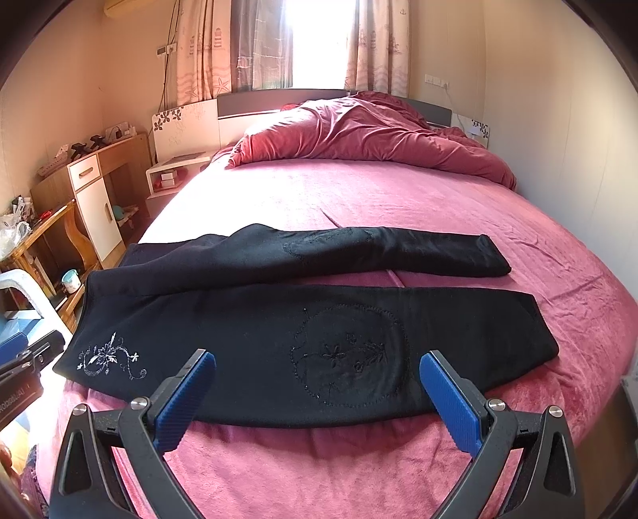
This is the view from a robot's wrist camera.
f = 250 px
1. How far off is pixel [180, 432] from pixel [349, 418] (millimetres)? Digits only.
193
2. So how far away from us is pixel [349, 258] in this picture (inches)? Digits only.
14.5
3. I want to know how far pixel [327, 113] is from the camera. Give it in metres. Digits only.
1.030
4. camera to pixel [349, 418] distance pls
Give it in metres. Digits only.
0.221
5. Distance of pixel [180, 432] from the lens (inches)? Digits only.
2.8
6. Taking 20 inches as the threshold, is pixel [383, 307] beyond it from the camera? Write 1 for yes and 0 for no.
0
